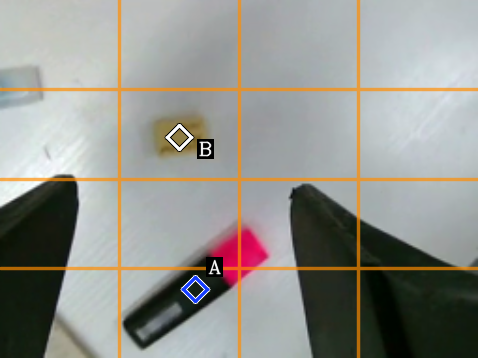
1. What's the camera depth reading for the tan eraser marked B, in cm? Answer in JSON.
{"answer_cm": 31}
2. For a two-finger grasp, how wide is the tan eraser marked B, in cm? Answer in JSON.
{"answer_cm": 3}
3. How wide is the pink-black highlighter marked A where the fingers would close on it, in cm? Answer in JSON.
{"answer_cm": 3}
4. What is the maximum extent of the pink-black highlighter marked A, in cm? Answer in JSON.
{"answer_cm": 10}
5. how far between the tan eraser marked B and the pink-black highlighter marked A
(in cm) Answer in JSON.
{"answer_cm": 10}
